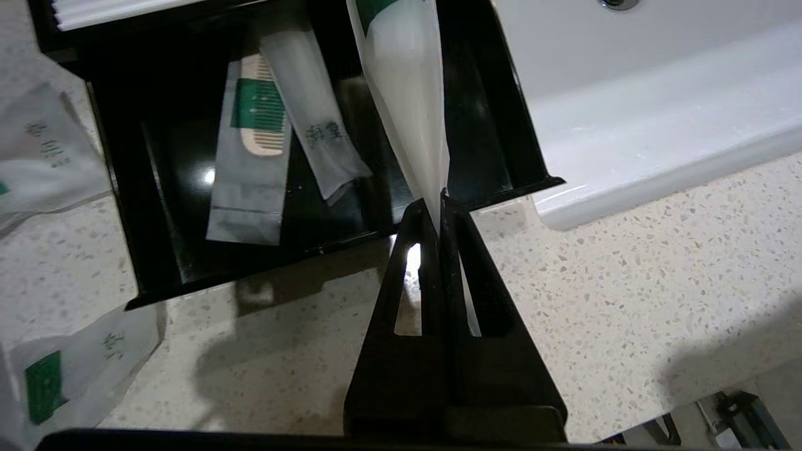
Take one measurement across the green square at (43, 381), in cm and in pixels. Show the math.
True size ≈ 2.8 cm
Edge pixels: (40, 359), (49, 417)
Size in the image = √((49 - 40)² + (417 - 359)²) = 59 px
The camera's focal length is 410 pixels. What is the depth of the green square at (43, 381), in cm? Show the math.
Distance from the camera = focal length · true size / size in the image = 410 · 2.8 / 59 = 19.5 cm
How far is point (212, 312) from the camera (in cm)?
23.5
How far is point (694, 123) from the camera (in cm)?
40.6
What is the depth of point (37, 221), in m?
0.231
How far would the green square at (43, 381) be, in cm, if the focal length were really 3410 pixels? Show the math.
Distance from the camera = focal length · true size / size in the image = 3410 · 2.8 / 59 = 161.8 cm
